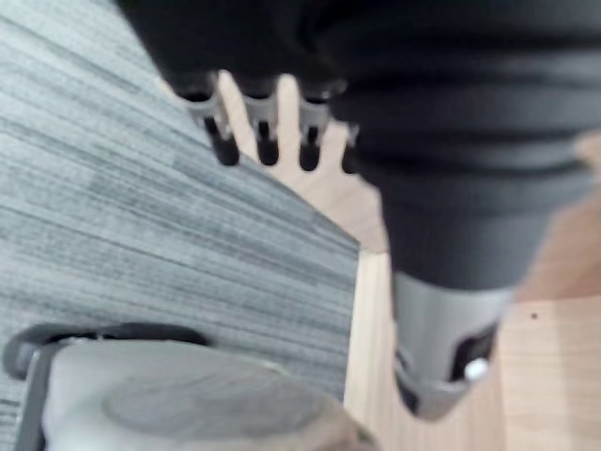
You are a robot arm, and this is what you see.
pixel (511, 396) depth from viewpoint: 0.55 m
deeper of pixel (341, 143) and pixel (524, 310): pixel (524, 310)
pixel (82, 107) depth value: 0.38 m
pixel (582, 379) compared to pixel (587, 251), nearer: pixel (587, 251)
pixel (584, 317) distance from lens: 0.50 m
